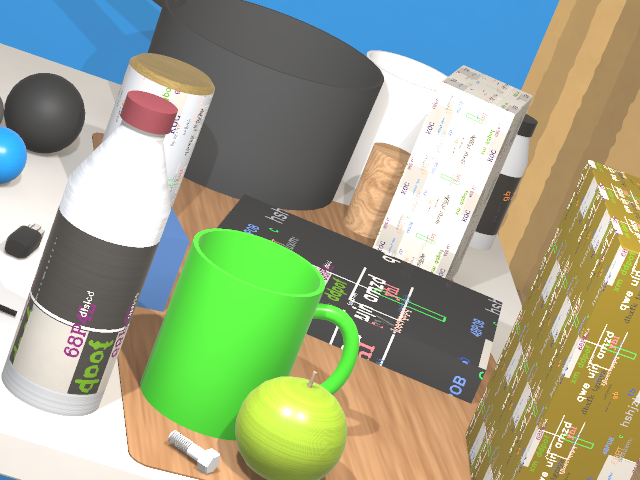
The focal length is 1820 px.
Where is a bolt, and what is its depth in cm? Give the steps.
Position in the image: (196, 452)
Edges: (175, 430), (215, 467)
Span in pixels = sqrt((215 - 175)**2 + (467 - 430)**2) = 54 px
Actual span ~ 3.4 cm
Depth = focal length * actual span / span in pixels = 1820 * 3.4 / 54 = 114.6 cm
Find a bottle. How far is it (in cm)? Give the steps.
Position in the image: (94, 265)
Edges: (42, 409), (155, 95)
Span in pixels = sqrt((155 - 42)**2 + (409 - 95)**2) = 334 px
Actual span ~ 19.5 cm
Depth = focal length * actual span / span in pixels = 1820 * 19.5 / 334 = 106.3 cm
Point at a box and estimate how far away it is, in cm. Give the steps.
Position in the image: (452, 171)
Edges: (412, 263), (491, 77)
Span in pixels = sqrt((491 - 412)**2 + (263 - 77)**2) = 202 px
Actual span ~ 16.5 cm
Depth = focal length * actual span / span in pixels = 1820 * 16.5 / 202 = 148.7 cm
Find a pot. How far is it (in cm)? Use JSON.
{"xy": [267, 108], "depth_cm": 147.4}
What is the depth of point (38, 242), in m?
1.251
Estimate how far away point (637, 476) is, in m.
3.513
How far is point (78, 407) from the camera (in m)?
1.061
